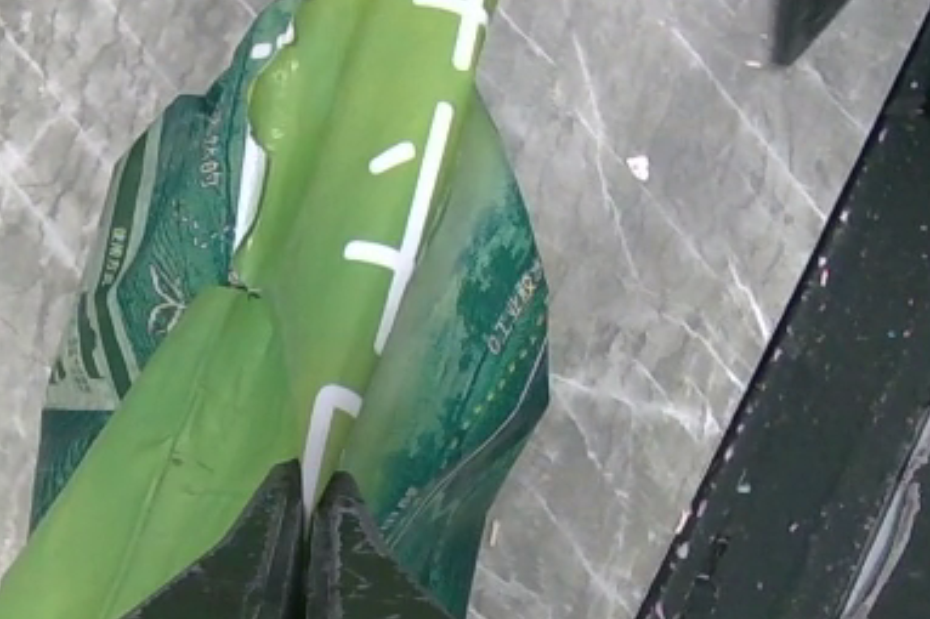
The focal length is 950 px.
Prompt: How big is the sideways gap from the hand to the green bag near 384,226, and which way (millimeters)? A rough figure will do. Answer in JSON. Positive means left.
Response: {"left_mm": -10}

Prompt: Report the depth value at the green bag near 384,226. Report lengths in millimeters. A rough figure will do. Answer in JSON.
Response: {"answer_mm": 151}

